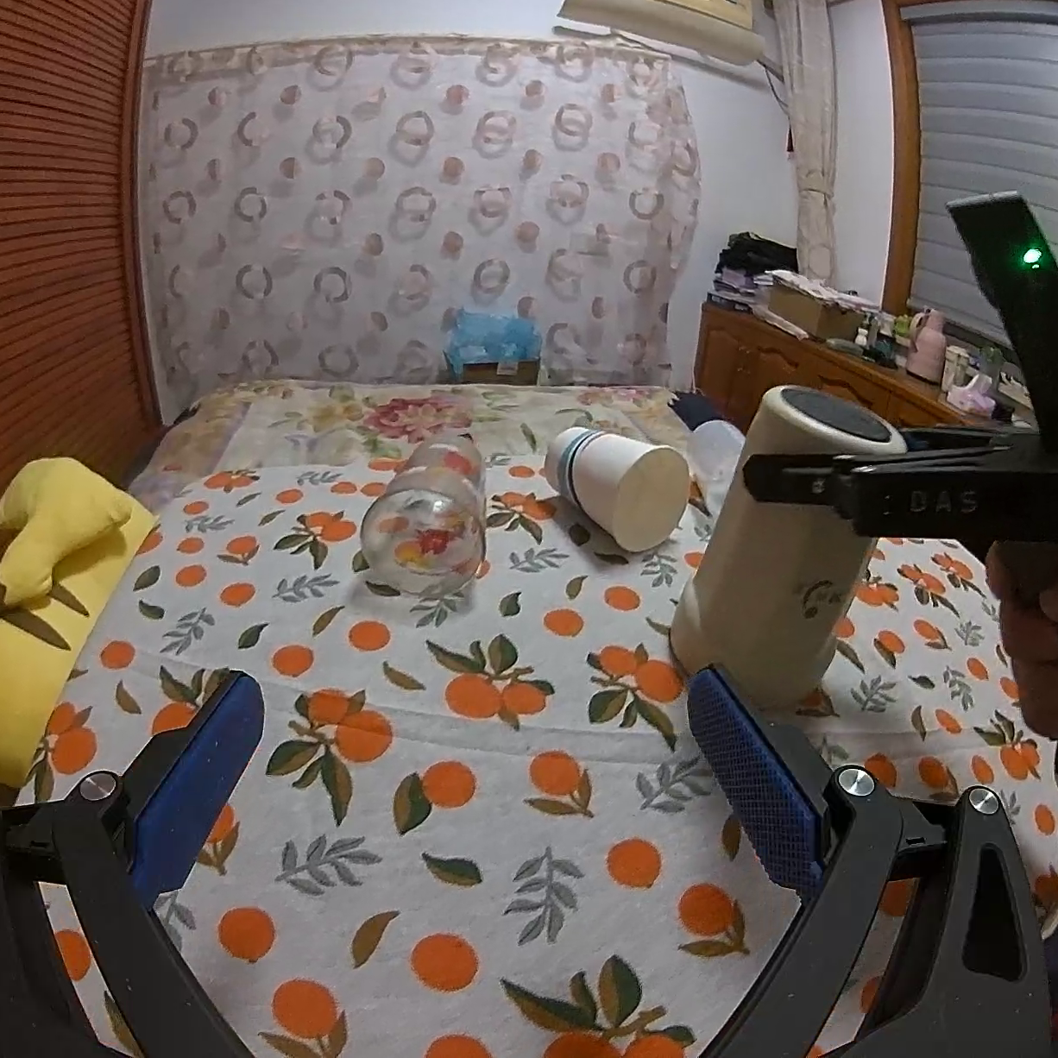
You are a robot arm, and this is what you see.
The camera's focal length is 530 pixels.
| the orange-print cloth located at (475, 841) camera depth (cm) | 16.8 |
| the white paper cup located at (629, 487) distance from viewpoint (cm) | 30.4 |
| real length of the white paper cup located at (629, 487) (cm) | 10.0 |
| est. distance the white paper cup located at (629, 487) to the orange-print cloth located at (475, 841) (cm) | 21.3 |
